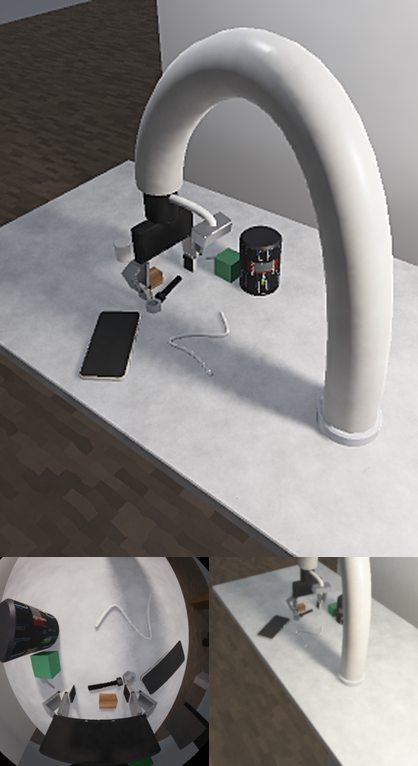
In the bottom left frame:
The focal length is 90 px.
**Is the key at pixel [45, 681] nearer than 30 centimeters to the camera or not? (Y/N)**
Y

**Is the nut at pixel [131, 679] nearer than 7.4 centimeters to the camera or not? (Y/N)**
N

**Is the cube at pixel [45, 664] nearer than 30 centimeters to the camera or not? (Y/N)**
Y

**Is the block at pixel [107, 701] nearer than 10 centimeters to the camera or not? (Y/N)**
N

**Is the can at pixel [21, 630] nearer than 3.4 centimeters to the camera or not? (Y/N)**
N

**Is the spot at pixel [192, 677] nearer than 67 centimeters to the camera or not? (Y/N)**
N

